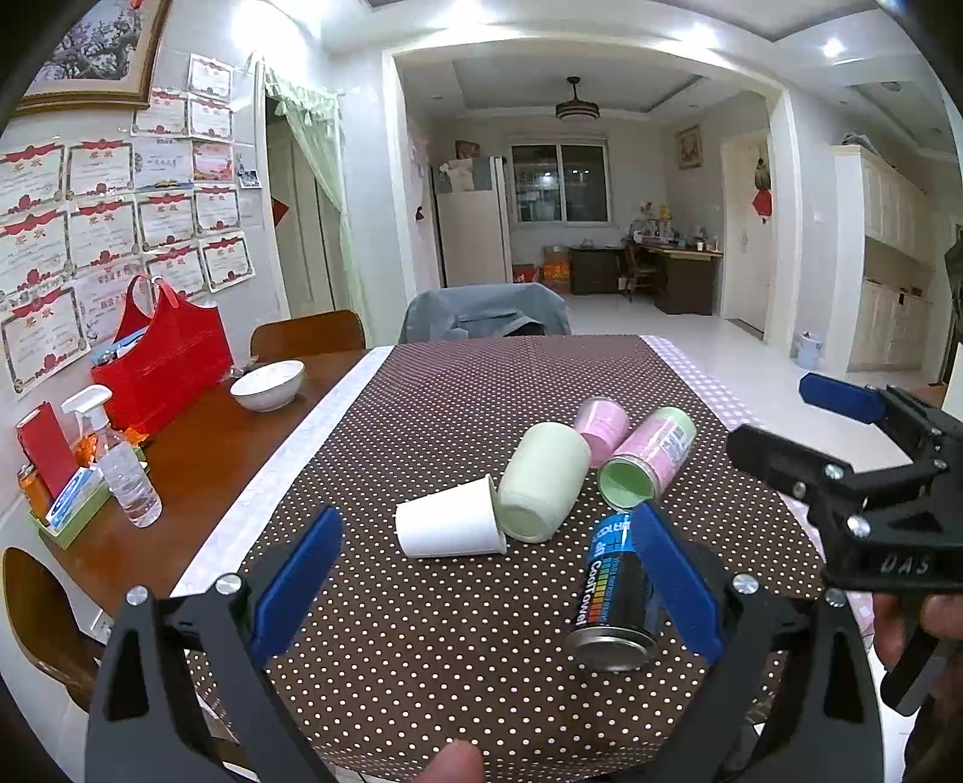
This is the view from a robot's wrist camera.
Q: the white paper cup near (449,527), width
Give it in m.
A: about 0.058 metres
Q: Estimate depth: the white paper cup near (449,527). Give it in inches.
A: about 11.5 inches
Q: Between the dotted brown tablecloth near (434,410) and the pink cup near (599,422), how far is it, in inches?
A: about 10.8 inches
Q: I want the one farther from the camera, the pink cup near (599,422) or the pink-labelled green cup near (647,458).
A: the pink cup
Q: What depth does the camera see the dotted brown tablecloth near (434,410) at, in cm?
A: about 58.2 centimetres
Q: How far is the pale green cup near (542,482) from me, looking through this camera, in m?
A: about 0.314 metres
